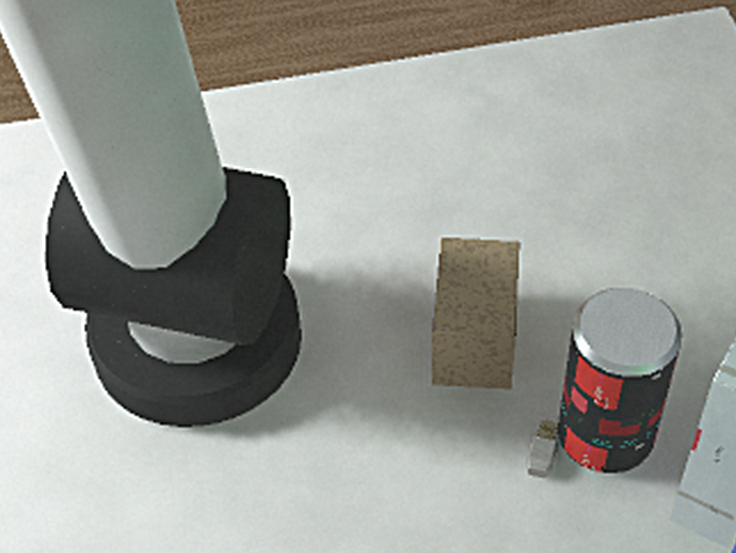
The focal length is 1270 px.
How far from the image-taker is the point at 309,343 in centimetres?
90.3

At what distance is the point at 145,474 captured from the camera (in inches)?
33.17

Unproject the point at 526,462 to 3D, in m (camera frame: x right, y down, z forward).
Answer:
(0.104, 0.122, 0.824)

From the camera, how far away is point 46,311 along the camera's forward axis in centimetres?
93.1

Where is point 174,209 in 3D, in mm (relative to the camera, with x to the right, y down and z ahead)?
(-107, -37, 730)

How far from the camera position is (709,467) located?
0.735 meters

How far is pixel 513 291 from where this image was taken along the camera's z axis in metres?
0.846

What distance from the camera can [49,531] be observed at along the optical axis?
0.820 metres

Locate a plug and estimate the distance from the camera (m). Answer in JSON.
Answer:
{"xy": [542, 451], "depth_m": 0.825}

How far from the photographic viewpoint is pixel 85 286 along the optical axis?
2.600 ft

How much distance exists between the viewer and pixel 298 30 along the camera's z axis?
2.509 meters
